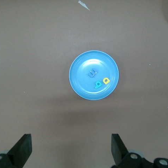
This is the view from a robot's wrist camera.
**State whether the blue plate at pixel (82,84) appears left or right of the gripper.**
Easy: right.

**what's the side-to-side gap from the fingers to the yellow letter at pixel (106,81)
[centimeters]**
Around 11.4 cm to the right.

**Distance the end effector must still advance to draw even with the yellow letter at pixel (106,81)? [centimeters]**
Roughly 39.7 cm.

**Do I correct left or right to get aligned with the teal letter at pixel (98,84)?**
My answer: right.

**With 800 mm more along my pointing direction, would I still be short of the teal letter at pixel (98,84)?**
no

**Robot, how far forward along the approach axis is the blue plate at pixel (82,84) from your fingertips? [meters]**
Close to 0.402 m.

